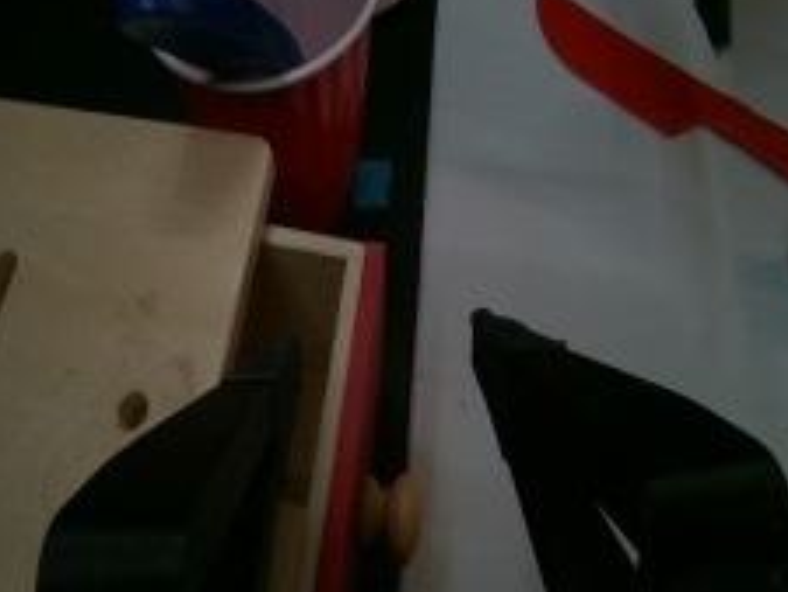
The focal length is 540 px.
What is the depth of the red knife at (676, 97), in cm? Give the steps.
True span ≈ 3.1 cm
Edges: (659, 126), (690, 75)
Span in the image = √((690 − 659)² + (126 − 75)²) = 60 px
Distance = focal length × true span ÷ span in the image = 540 × 3.1 ÷ 60 = 27.9 cm
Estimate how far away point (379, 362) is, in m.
0.198
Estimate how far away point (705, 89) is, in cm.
28.0
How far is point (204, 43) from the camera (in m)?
0.148
